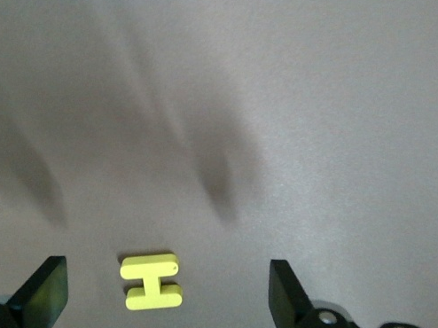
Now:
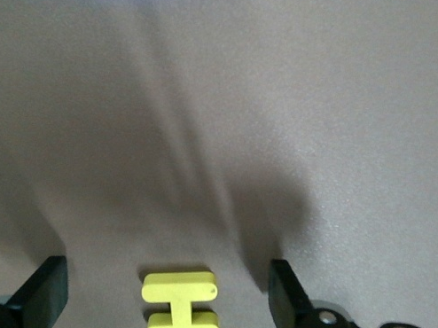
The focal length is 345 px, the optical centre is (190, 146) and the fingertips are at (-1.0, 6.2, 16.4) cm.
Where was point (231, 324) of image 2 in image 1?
[192, 292]
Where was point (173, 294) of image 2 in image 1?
[144, 272]
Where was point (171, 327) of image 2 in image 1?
[144, 297]
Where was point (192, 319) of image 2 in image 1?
[161, 290]
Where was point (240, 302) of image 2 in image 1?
[198, 276]
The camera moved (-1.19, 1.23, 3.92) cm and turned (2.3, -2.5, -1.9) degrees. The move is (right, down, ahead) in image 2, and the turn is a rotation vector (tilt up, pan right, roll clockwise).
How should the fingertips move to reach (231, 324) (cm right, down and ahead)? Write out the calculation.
Match in image 1: (192, 292)
Lens distortion: small
With the camera's turn undone = (192, 292) rotated by (-2.3, 2.5, 1.9) degrees = (202, 309)
Shift in x = 202 - 231 = -29 px
Pixels from centre = 202 - 190 = 12 px
Depth = (focal length · move right - pixels from centre · move ahead) / shift = (345 · (-1.19) - 12 · 3.92) / (-29) = (-410.55 - 47.04) / (-29) = -457.59 / (-29) = 15.8 cm
Right of the camera = (x - centre x) · depth / focal length = (231 - 190) · 15.8 / 345 = 1.9 cm
Down from the camera = (y - centre y) · depth / focal length = (324 - 146) · 15.8 / 345 = 8.2 cm
From the fingertips = (right, down, depth) - fingertips = (1.9, 8.2, 15.8) - (-1.0, 6.2, 16.4) = (2.9, 2.0, -0.6) cm
Would the fingertips close on that exact spot? no
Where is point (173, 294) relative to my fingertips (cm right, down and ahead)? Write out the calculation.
Match in image 1: (144, 272)
Lens distortion: small
With the camera's turn undone = (144, 272) rotated by (-2.3, 2.5, 1.9) degrees = (154, 286)
Shift in x = 154 - 173 = -19 px
Pixels from centre = 154 - 190 = -36 px
Depth = (focal length · move right - pixels from centre · move ahead) / shift = (345 · (-1.19) - (-36) · 3.92) / (-19) = (-410.55 - (-141.12)) / (-19) = -269.43 / (-19) = 14.2 cm
Right of the camera = (x - centre x) · depth / focal length = (173 - 190) · 14.2 / 345 = -0.7 cm
Down from the camera = (y - centre y) · depth / focal length = (294 - 146) · 14.2 / 345 = 6.1 cm
From the fingertips = (right, down, depth) - fingertips = (-0.7, 6.1, 14.2) - (-1.0, 6.2, 16.4) = (0.3, -0.1, -2.2) cm
Would the fingertips close on that exact spot? yes
